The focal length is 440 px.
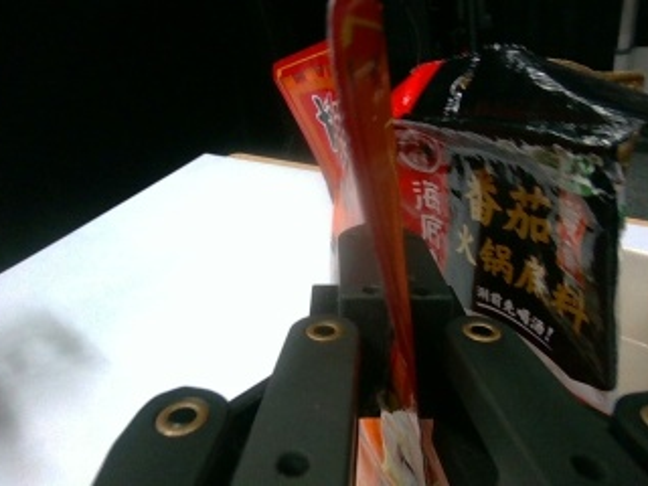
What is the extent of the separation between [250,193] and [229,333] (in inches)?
10.71

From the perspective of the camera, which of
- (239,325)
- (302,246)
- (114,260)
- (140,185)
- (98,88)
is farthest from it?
(140,185)

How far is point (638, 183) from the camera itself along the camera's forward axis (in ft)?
4.745

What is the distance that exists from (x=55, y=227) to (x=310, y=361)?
1379 mm

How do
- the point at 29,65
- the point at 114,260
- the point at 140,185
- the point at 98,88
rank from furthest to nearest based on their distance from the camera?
1. the point at 140,185
2. the point at 98,88
3. the point at 29,65
4. the point at 114,260

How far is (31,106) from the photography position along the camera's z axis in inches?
44.45

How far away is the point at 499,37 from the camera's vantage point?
6.609ft

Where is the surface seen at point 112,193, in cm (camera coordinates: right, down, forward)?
(-63.4, -14.9, 132.9)

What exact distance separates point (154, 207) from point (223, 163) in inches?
5.59

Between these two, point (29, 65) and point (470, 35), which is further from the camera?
point (470, 35)

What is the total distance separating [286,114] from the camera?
1698mm

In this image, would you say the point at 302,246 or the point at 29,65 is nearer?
the point at 302,246

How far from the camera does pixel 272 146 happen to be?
1766 mm

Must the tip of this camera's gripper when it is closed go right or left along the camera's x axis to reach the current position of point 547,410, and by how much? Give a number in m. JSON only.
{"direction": "right", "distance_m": 0.017}

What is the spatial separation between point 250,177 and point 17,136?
0.819 meters

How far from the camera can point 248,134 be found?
5.463 ft

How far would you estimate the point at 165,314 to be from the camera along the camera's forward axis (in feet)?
1.466

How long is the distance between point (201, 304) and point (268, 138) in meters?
1.387

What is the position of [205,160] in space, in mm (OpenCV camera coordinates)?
(-206, -143, 772)

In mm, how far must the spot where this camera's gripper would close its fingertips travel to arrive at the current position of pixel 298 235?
395

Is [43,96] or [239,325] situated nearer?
[239,325]

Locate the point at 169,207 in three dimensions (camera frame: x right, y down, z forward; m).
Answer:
(-0.229, -0.053, 0.655)

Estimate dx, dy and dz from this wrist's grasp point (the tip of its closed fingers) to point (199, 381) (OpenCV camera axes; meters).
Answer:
(-0.113, 0.107, 0.250)

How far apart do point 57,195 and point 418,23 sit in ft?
3.986

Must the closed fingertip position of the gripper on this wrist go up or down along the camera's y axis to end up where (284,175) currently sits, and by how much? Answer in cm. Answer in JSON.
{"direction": "up", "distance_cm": 10.6}

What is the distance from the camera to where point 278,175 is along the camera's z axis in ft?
2.138

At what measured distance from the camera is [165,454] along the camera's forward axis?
5.1cm
